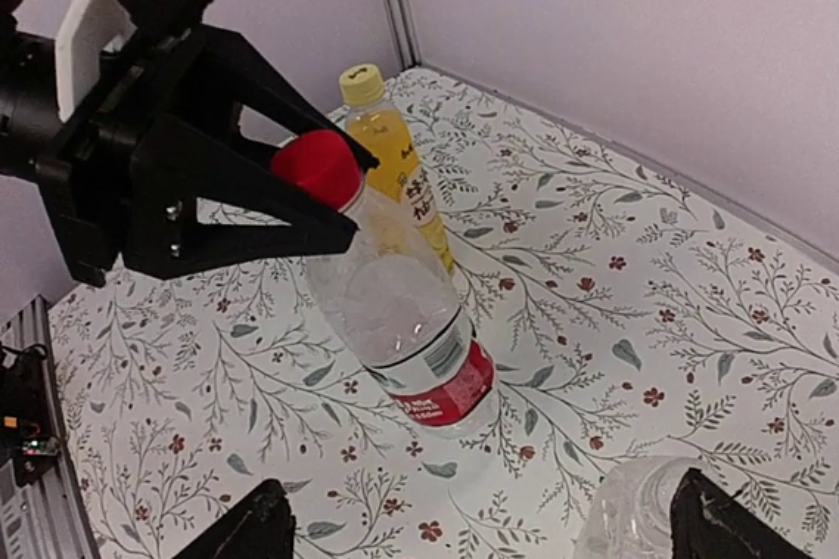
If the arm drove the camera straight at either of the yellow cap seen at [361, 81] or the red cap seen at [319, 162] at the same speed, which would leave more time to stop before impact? The yellow cap
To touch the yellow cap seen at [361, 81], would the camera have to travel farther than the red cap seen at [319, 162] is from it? Yes
